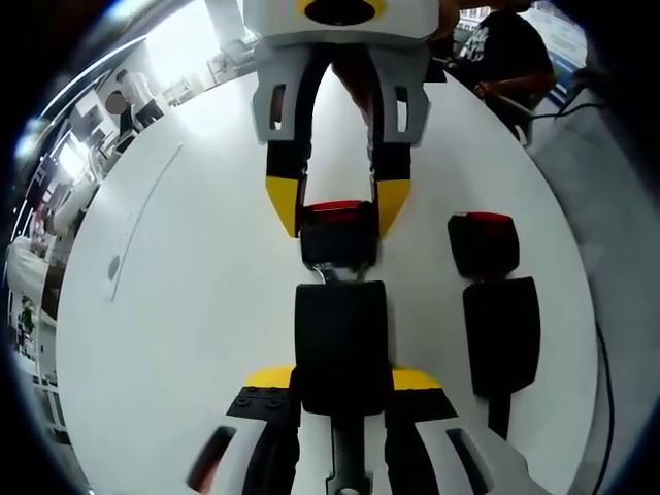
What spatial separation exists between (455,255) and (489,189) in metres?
0.094

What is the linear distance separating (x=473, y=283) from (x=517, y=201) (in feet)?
0.376

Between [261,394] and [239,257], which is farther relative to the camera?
[239,257]

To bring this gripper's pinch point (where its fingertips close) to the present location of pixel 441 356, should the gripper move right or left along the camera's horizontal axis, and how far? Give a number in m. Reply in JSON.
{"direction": "right", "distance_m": 0.061}

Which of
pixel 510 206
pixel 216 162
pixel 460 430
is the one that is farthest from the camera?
pixel 216 162

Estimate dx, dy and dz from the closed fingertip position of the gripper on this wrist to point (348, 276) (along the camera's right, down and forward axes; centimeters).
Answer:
(0.2, -5.0, 2.3)

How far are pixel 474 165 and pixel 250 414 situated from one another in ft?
0.863

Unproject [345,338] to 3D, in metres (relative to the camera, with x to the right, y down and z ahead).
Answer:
(0.003, 0.035, 0.097)

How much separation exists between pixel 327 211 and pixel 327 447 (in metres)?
0.155

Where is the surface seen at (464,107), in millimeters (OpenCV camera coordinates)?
(196, -243, 235)

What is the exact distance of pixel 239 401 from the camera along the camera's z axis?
0.220ft

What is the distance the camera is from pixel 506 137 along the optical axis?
0.669 ft

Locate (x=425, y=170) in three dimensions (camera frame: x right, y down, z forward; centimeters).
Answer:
(8.0, -8.6, 18.0)

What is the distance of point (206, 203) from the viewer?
0.190 m

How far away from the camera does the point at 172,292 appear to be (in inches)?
6.04

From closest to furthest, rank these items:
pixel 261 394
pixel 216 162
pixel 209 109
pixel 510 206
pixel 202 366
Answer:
1. pixel 261 394
2. pixel 202 366
3. pixel 510 206
4. pixel 216 162
5. pixel 209 109

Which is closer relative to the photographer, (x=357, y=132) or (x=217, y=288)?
(x=217, y=288)

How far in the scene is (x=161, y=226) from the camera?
0.188 meters

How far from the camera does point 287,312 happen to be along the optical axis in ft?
0.458

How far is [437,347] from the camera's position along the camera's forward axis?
0.399ft

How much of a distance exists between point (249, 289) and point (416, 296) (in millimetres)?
117

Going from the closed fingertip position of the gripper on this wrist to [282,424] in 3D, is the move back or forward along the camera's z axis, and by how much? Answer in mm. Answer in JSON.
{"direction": "back", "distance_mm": 58}

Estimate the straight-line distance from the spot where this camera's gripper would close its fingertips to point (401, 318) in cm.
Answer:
4.6

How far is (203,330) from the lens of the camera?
0.454ft

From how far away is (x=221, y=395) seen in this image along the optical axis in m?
0.118

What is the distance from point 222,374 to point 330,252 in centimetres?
11.7

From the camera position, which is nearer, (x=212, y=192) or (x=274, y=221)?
(x=274, y=221)
